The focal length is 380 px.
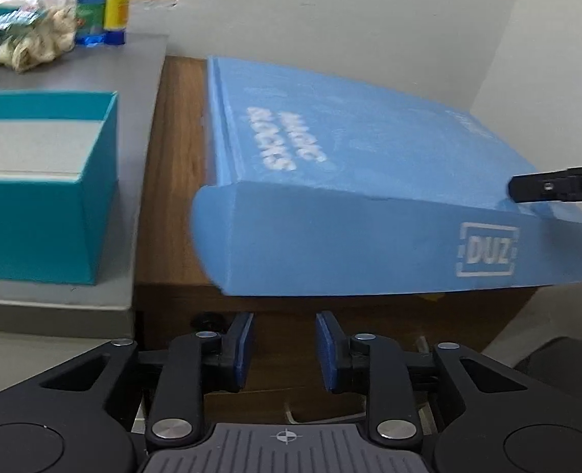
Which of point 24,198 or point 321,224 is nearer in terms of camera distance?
point 24,198

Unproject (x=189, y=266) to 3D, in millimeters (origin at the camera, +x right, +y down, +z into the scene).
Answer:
(-57, 17, 209)

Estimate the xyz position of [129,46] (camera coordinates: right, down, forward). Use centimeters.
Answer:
(-19.6, -22.8, 39.2)

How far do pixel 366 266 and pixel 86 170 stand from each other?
0.14m

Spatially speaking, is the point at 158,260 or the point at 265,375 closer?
the point at 158,260

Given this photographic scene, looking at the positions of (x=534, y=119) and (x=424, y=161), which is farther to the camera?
(x=534, y=119)

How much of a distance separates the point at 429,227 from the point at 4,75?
40.0 cm

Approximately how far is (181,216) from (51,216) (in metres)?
0.12

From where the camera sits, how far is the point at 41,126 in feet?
0.55

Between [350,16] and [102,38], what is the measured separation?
36.9 centimetres

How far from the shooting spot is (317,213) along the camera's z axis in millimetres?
180

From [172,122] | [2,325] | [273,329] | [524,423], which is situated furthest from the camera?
[172,122]

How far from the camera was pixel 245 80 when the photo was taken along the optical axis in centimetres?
30.5

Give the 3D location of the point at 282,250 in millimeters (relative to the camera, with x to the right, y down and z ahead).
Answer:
(-4, 6, 178)

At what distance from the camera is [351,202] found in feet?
0.60

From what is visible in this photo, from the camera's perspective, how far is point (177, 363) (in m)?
0.08

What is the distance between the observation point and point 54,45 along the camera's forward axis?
30.2 cm

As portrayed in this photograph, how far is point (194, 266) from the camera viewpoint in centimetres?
21.0

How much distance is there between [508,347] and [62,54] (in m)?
0.81

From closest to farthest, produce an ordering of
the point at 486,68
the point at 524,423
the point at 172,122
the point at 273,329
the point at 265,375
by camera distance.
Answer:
1. the point at 524,423
2. the point at 273,329
3. the point at 265,375
4. the point at 172,122
5. the point at 486,68

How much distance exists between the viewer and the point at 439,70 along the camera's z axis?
62.2 centimetres

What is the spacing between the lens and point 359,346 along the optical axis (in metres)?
0.10

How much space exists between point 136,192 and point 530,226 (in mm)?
258
